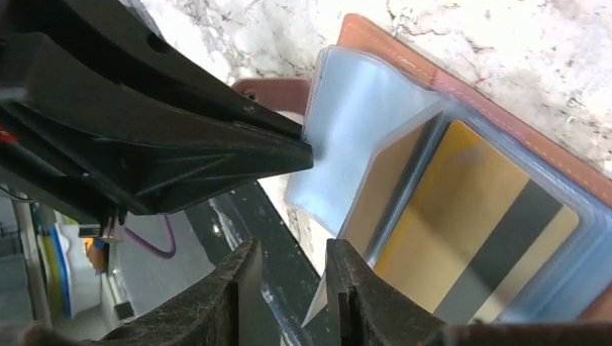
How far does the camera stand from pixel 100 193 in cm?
18.4

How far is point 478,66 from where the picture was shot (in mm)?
156

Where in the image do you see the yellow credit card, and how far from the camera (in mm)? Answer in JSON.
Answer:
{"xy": [480, 219], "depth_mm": 150}

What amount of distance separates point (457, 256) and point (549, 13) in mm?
86

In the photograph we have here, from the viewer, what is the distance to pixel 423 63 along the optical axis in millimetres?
175

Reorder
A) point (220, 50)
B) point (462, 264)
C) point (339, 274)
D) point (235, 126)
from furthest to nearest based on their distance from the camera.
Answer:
point (220, 50)
point (235, 126)
point (462, 264)
point (339, 274)

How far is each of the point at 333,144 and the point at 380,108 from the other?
3.0 centimetres

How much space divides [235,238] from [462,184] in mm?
227

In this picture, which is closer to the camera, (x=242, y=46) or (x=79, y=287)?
(x=242, y=46)

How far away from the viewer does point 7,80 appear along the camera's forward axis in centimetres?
12.0

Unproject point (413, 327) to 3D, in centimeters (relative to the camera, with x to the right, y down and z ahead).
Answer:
(1.8, 2.6, 7.2)

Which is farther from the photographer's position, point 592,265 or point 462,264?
point 462,264

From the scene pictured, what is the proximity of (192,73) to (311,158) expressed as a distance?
0.207 ft

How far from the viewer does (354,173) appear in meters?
0.19

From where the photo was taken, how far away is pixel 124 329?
7.2cm

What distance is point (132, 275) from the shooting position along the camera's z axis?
2.294ft

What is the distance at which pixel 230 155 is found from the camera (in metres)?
0.18

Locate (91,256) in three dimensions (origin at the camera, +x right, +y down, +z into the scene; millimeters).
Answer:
(-400, 157, 814)
